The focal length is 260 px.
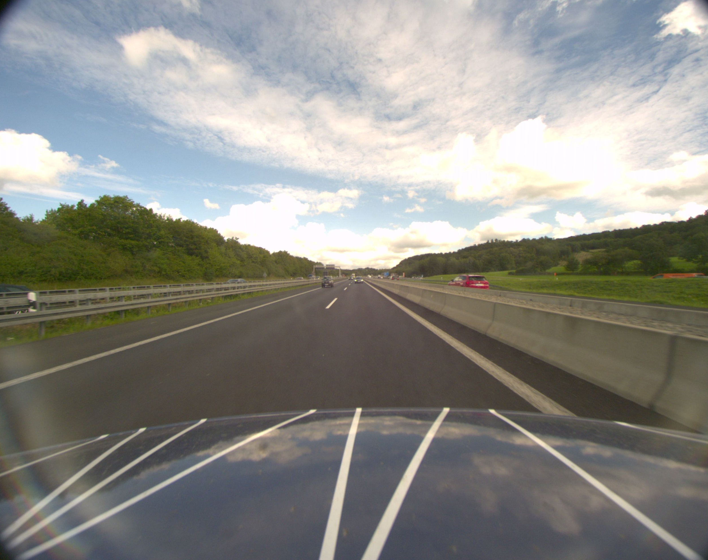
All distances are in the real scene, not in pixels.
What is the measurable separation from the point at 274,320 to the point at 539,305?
9.42 meters

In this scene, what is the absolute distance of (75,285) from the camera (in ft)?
98.9

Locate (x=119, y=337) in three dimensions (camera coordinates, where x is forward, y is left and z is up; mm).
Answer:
(8098, 7176, -1766)

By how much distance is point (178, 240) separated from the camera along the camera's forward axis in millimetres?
50152

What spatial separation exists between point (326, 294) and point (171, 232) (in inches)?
1682

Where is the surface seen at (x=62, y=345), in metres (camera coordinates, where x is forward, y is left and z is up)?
(7.37, 8.10, -1.80)

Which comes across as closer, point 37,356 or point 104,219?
point 37,356

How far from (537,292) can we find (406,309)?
2161cm

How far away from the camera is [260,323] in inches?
388

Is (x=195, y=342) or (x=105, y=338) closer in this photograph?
(x=195, y=342)

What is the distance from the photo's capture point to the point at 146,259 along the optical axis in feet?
138

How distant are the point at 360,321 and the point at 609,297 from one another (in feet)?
71.9

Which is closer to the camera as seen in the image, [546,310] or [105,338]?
[546,310]

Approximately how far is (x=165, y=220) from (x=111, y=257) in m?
15.1

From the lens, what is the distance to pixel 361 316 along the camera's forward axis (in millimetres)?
10571

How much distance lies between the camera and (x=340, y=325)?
896 cm

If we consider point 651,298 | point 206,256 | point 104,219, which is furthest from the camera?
point 206,256

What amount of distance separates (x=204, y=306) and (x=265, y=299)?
570 cm

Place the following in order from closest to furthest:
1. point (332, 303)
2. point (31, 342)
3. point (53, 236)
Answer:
point (31, 342), point (332, 303), point (53, 236)

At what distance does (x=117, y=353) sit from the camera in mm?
6245

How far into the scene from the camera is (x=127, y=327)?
386 inches

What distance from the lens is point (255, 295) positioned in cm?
2321

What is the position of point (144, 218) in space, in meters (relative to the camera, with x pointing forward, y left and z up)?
(42.76, 33.99, 9.96)
